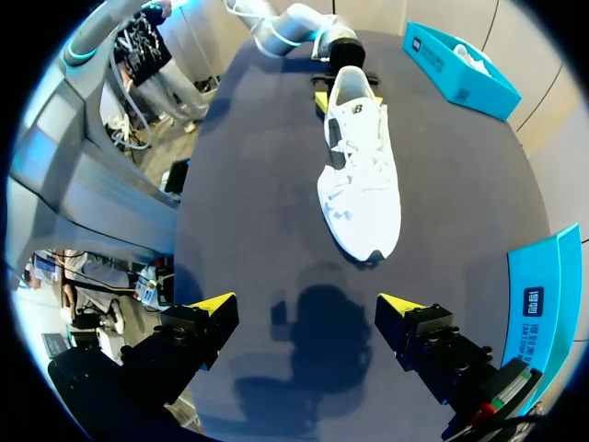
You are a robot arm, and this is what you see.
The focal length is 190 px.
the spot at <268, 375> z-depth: 227 millimetres
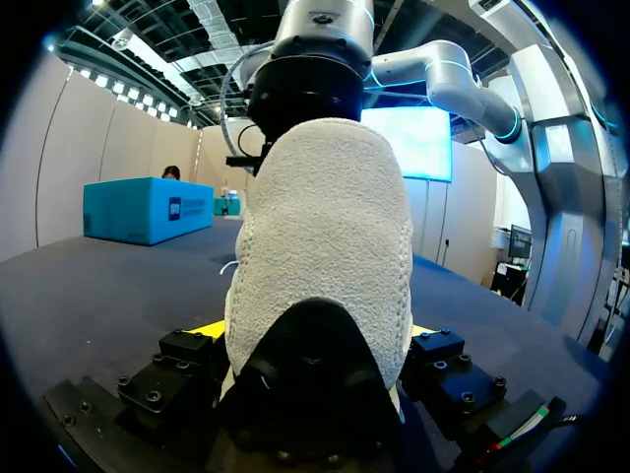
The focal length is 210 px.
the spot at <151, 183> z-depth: 309 millimetres
